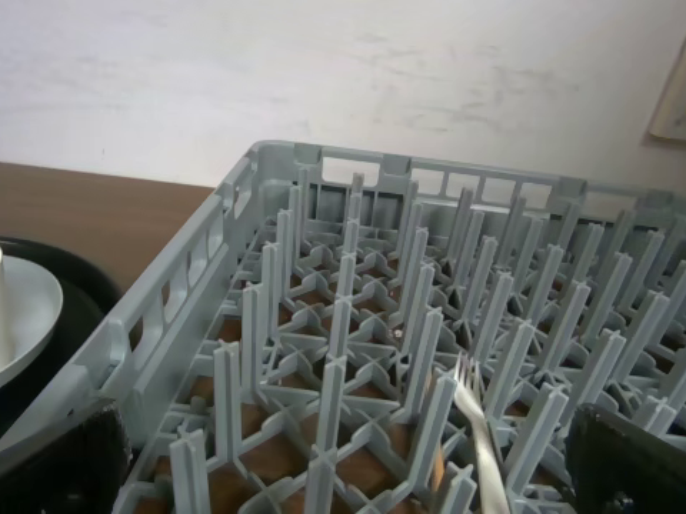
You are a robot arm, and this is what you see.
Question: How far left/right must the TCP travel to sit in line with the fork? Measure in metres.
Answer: Around 0.075 m right.

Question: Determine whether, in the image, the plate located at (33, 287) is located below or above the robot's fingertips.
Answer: In the image, the plate located at (33, 287) is above the robot's fingertips.

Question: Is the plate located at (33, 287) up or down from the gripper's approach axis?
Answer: It's down in the gripper's frame.

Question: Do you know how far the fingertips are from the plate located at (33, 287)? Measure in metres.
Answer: 0.367 m.

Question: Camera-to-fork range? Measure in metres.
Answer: 0.294 m or so.

